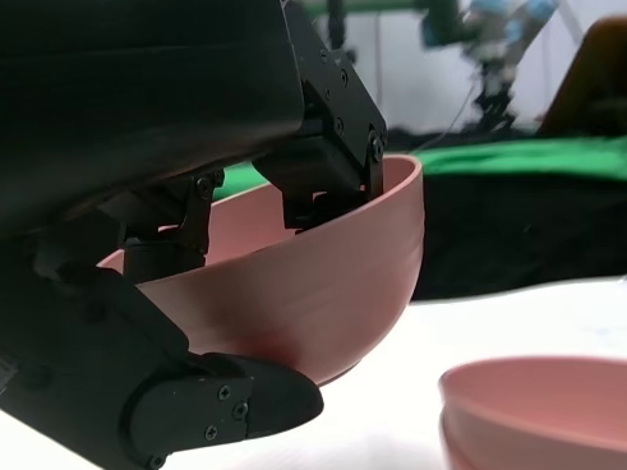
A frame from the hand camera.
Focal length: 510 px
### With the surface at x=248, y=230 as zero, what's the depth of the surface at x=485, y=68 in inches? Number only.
39.9

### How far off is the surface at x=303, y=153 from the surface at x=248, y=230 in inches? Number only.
5.2

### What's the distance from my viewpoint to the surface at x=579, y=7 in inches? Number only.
74.0

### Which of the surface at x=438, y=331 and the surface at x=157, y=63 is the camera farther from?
surface at x=438, y=331

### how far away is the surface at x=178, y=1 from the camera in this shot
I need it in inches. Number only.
3.0

